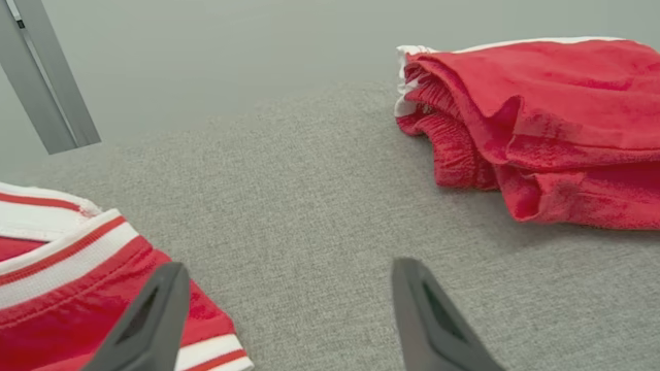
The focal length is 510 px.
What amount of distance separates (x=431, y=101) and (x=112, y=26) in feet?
1.580

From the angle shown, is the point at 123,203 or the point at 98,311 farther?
the point at 123,203

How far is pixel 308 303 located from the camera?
20.8cm

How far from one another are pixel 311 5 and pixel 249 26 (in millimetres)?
83

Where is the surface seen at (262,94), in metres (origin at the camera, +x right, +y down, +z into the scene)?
(-0.093, -0.124, 0.704)

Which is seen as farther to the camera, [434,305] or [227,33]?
[227,33]

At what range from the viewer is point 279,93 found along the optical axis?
2.329 ft

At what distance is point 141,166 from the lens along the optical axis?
0.330 metres

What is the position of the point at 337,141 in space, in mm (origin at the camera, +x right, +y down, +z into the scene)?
(4, -27, 325)

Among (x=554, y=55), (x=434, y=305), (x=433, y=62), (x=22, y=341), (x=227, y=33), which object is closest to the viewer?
(x=434, y=305)

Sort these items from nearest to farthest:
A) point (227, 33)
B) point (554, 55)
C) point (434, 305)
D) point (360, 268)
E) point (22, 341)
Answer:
1. point (434, 305)
2. point (22, 341)
3. point (360, 268)
4. point (554, 55)
5. point (227, 33)

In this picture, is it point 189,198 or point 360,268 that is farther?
point 189,198

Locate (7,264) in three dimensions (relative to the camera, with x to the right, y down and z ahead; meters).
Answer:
(-0.113, 0.027, 0.165)

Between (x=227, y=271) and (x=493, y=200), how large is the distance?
132 millimetres

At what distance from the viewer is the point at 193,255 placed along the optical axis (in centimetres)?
23.9

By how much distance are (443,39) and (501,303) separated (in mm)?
594

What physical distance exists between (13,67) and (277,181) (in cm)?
50.0

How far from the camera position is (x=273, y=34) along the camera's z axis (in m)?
0.670

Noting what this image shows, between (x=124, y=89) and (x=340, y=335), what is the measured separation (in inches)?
22.25

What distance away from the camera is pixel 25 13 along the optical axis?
22.81 inches

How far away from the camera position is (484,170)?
0.252 metres

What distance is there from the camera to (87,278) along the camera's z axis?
0.175 meters

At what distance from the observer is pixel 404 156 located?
0.298 m
